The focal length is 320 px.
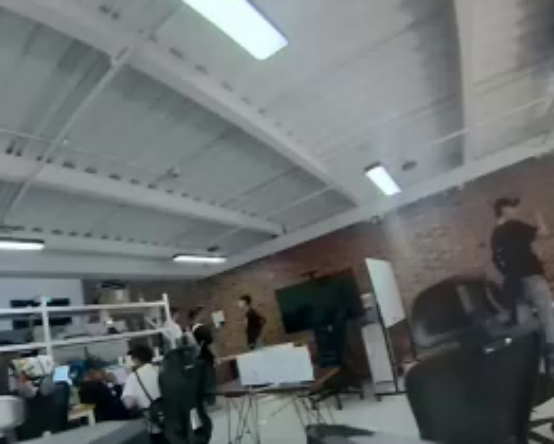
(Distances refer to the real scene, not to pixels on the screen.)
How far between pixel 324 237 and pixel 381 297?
1215 millimetres

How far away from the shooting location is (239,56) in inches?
73.50

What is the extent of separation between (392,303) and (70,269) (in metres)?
3.794

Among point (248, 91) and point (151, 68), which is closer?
point (151, 68)

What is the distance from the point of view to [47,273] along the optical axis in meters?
3.340

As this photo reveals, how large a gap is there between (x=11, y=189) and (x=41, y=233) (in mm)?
906

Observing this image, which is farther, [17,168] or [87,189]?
[87,189]

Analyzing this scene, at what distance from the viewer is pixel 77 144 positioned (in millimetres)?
2168

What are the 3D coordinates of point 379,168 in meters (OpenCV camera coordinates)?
(0.843, -0.449, 2.652)

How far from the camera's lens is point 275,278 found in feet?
13.279

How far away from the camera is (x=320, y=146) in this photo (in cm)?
291.7

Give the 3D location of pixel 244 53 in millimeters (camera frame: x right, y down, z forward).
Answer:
(-174, -1019, 1863)

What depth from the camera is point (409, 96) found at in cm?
250.8

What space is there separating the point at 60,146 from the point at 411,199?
346.5cm

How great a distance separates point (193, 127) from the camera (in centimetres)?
239.7

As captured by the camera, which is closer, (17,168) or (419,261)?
(17,168)

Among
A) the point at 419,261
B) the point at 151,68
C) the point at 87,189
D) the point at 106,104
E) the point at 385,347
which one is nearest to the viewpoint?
the point at 151,68

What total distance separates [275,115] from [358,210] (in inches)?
73.19

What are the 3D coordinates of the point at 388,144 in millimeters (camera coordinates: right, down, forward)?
(1064, -746, 3073)

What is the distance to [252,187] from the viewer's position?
341.4cm

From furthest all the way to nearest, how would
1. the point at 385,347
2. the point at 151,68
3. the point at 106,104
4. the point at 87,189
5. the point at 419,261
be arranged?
the point at 419,261 → the point at 385,347 → the point at 87,189 → the point at 106,104 → the point at 151,68

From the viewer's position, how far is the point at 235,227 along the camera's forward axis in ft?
13.258

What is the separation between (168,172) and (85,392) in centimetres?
195.2
